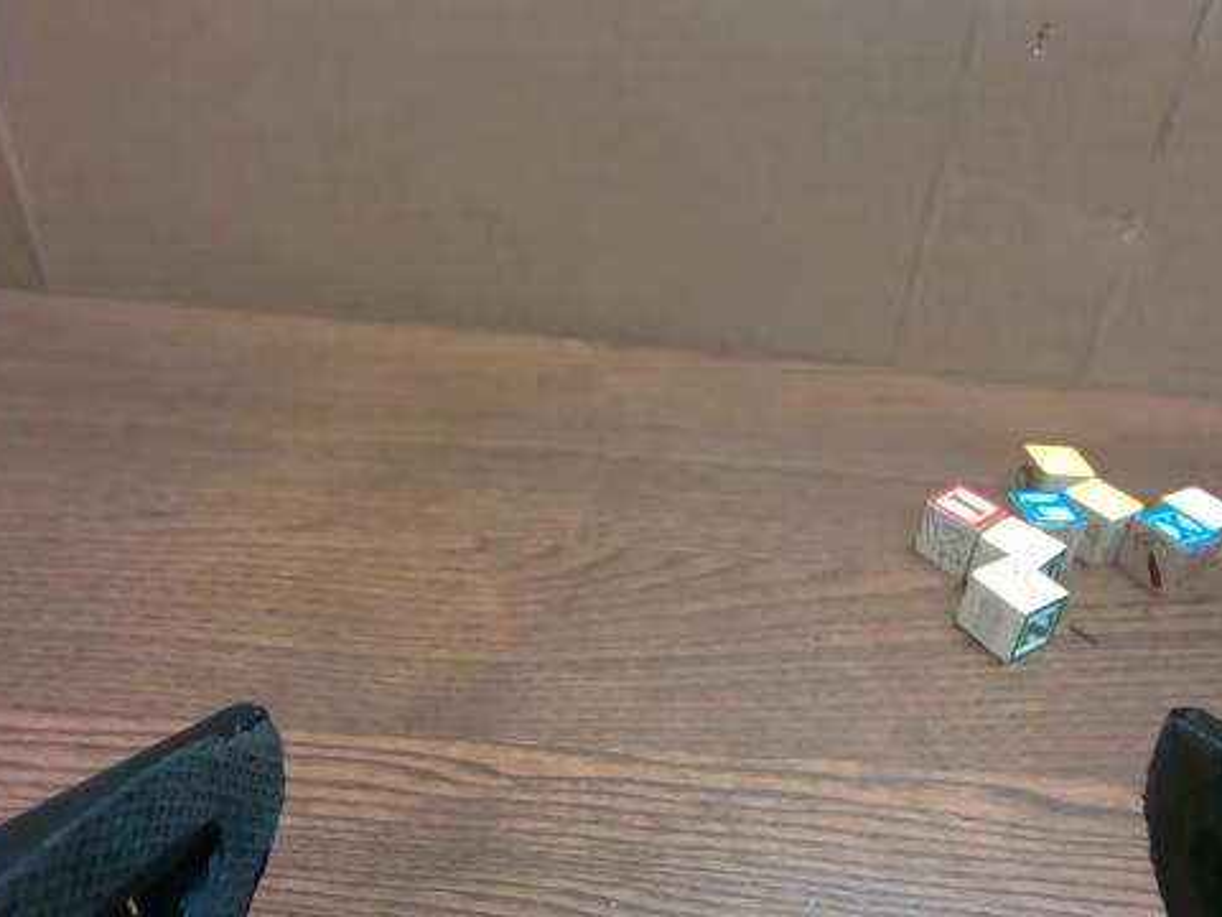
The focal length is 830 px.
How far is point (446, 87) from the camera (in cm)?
54.8
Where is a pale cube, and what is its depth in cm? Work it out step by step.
Pixel: (963, 513)
Edges: (930, 561), (977, 495)
Size in the image = sqrt((977 - 930)**2 + (561 - 495)**2) = 81 px
Physical size ~ 4.0 cm
Depth = focal length * physical size / size in the image = 830 * 4.0 / 81 = 41.0 cm
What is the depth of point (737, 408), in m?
0.545
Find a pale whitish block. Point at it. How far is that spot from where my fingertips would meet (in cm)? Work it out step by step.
Where the fingertips would meet: at (695, 753), depth ~ 9.5 cm
Pale whitish block: at (1014, 602), depth ~ 34.9 cm
Forward = object depth - fingertip depth = 34.9 - 9.5 = 25.4 cm
Right of the fingertips ~ 13.2 cm
Down from the fingertips ~ 2.6 cm
Distance = sqrt(forward**2 + right**2 + down**2) = sqrt(25.4**2 + 13.2**2 + 2.6**2) = 28.7 cm
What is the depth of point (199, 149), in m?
0.574
